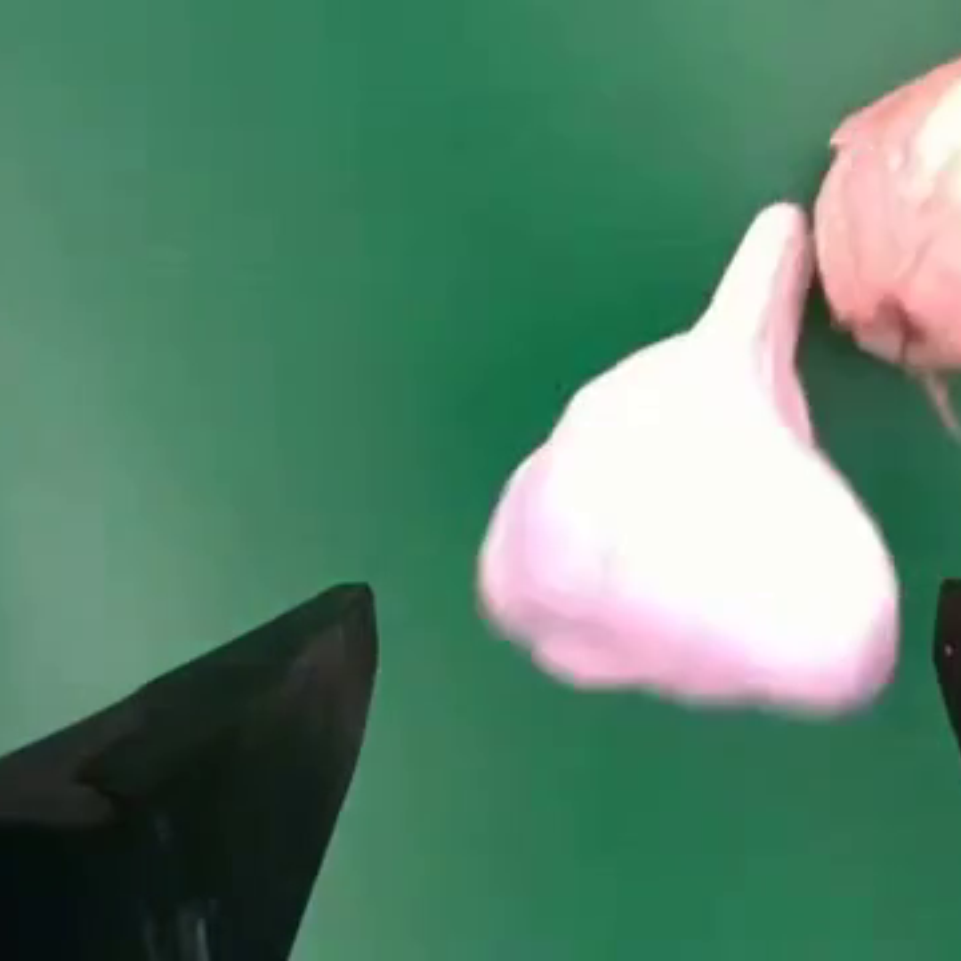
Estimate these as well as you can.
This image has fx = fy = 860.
Starting from the current fingertip position, how should the arm move in the gripper frame to reach the garlic bulb located at (690, 569)? Roughly is fine.
Right: 0 centimetres, then up: 1 centimetre, then back: 0 centimetres
